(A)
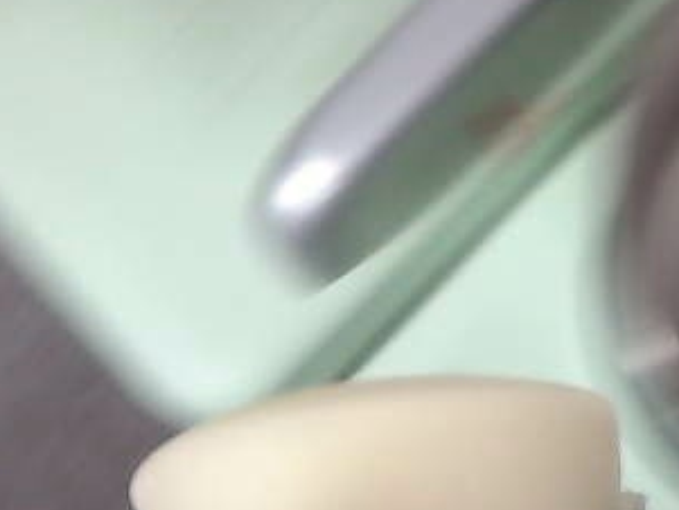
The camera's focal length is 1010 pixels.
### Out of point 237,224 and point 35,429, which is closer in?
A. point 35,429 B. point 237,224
B

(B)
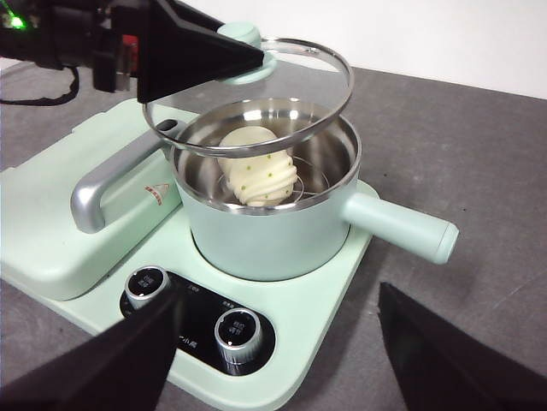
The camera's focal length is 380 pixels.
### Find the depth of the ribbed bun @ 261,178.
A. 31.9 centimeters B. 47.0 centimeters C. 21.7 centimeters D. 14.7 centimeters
A

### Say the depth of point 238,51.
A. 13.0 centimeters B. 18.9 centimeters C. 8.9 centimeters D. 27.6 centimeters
D

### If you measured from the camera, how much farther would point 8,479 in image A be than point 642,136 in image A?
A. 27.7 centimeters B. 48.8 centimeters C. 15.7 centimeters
C

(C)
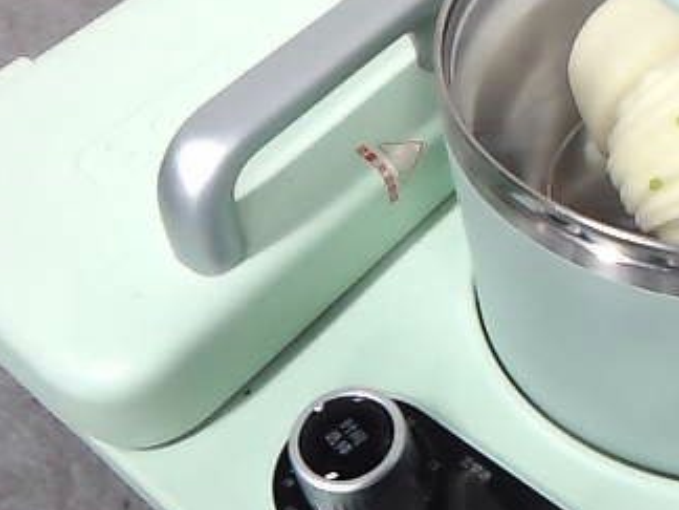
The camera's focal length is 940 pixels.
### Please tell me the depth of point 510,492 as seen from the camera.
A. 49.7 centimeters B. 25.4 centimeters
B

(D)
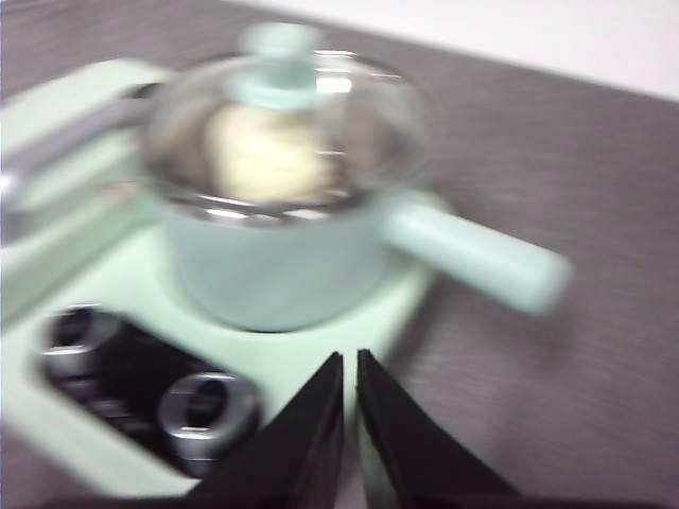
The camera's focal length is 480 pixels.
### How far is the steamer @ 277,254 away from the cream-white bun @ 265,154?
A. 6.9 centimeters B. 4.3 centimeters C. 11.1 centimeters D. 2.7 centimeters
A

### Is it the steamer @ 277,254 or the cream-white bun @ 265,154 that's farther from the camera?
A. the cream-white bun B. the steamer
A

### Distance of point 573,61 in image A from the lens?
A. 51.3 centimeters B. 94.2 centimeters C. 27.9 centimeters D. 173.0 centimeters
C

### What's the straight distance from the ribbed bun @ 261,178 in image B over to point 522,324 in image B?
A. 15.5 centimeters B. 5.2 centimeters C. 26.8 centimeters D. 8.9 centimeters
C

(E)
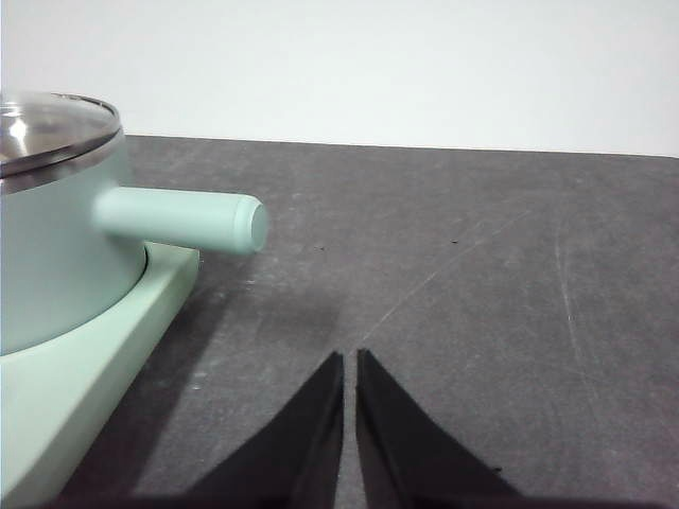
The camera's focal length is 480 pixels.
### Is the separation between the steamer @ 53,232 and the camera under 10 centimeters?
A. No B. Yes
A

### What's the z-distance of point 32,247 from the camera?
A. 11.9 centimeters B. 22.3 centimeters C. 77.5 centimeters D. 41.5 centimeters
B

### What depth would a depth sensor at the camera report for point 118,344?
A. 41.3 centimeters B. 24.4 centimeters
B

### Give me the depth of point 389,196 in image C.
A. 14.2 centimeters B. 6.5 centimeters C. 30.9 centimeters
C

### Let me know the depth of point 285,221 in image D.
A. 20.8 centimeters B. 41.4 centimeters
A

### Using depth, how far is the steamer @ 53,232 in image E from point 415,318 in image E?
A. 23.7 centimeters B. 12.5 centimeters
A

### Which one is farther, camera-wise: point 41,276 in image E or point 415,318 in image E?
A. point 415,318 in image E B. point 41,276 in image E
A

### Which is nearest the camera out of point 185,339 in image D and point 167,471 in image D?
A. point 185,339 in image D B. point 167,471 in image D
B

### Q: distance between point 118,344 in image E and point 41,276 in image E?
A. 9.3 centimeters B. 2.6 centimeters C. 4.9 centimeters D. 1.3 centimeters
C

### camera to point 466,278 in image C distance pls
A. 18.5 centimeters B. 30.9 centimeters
B

